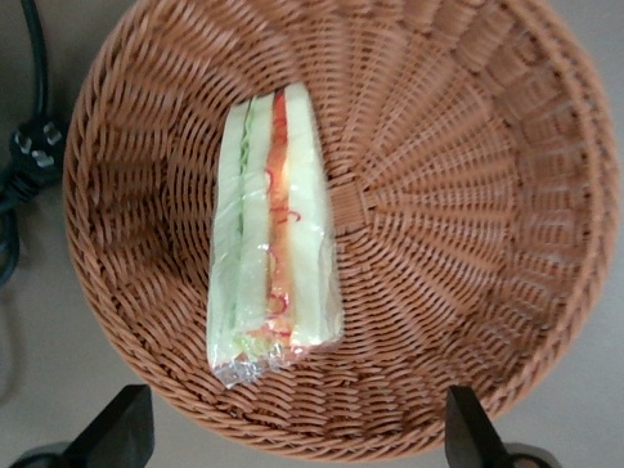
The spot at (14, 432) and the spot at (37, 167): which is further from the camera?
spot at (14, 432)
what is distance of the round brown wicker basket @ (492, 163) to the camera
Answer in centimeters. Round it.
29
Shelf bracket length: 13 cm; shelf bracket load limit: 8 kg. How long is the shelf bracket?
13 cm
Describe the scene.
A plastic-wrapped sandwich with white bread and green and orange-red fillings lies in a round brown wicker basket. The basket sits on a plain grey surface, with a black cable and plug to its left. Two dark gripper fingers show at the bottom edge.
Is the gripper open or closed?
Open
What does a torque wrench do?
It tightens a bolt or nut to a chosen amount of torque.
Of the two, the white triangle sandwich @ (274, 241) and the spot at (564, 328), which one is farther back?
spot at (564, 328)
